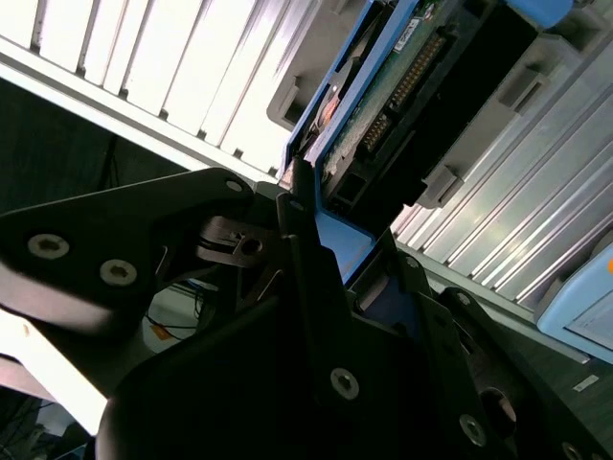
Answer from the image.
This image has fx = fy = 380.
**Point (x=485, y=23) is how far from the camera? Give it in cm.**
Around 11.0 cm.

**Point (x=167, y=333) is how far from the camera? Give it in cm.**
Around 147.0 cm.

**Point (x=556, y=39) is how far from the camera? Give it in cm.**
Around 29.2 cm.

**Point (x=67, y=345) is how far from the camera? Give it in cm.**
Around 6.7 cm.

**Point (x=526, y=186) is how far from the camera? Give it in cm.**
Around 40.4 cm.

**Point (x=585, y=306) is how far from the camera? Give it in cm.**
Around 44.0 cm.

